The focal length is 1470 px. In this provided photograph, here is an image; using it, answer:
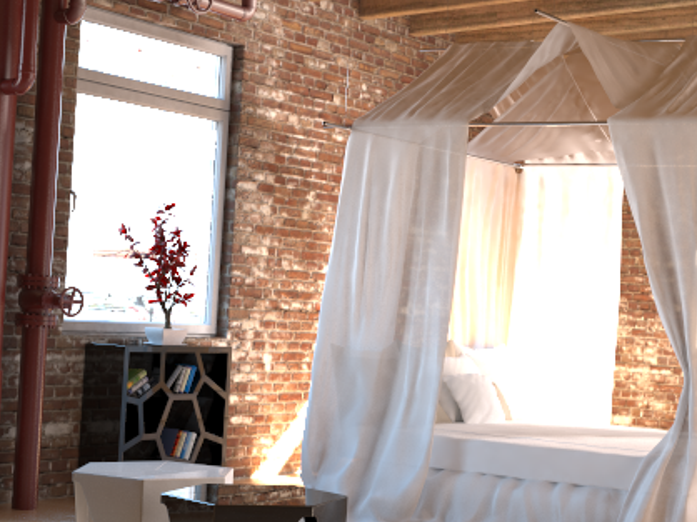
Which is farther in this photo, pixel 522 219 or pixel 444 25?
pixel 444 25

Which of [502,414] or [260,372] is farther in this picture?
[260,372]

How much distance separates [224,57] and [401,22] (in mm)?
1768

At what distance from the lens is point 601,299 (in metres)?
9.12

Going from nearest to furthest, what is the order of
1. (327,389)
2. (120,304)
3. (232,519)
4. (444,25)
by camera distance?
(232,519) < (327,389) < (120,304) < (444,25)

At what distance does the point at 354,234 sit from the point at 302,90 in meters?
2.12

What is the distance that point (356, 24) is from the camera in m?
10.2

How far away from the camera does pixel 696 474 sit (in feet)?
21.9

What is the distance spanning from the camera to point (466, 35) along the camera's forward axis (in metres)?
11.1

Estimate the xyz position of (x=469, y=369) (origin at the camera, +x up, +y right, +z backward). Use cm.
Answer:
(-64, 71, -867)

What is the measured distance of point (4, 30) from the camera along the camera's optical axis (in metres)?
7.55

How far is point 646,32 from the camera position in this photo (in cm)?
1086

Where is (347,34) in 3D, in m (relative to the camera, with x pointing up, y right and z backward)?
(1.53, 0.00, -10.16)

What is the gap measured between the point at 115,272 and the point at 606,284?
9.60 ft

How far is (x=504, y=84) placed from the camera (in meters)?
8.03

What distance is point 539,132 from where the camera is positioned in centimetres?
899

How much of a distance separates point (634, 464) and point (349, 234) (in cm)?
202

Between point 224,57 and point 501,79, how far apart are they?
202 centimetres

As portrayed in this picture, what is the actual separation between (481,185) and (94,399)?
8.64 feet

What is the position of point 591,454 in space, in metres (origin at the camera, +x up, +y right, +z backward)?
(-0.95, 1.19, -7.12)

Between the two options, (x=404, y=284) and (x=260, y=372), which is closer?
(x=404, y=284)

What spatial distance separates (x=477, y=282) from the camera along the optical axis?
9.11m

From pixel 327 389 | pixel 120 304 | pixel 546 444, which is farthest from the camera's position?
pixel 120 304
